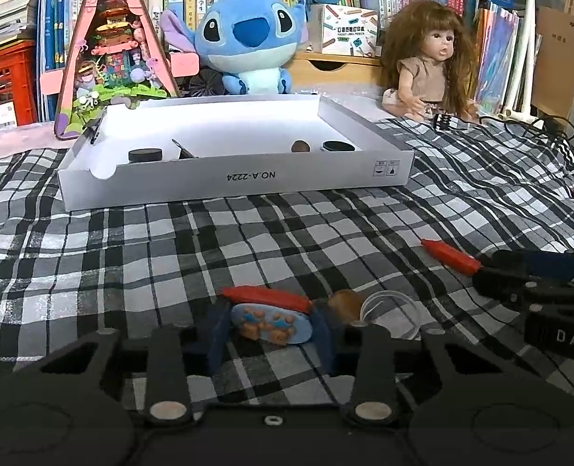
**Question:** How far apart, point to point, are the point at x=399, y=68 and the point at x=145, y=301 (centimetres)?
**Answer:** about 57.8 centimetres

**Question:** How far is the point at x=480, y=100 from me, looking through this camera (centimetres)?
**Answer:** about 69.2 centimetres

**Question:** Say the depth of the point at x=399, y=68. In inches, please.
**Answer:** about 21.9 inches

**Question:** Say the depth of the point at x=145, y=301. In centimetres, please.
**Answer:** about 17.3 centimetres

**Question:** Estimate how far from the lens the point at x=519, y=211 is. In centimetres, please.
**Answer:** about 29.7 centimetres

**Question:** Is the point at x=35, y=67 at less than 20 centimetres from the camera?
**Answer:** no

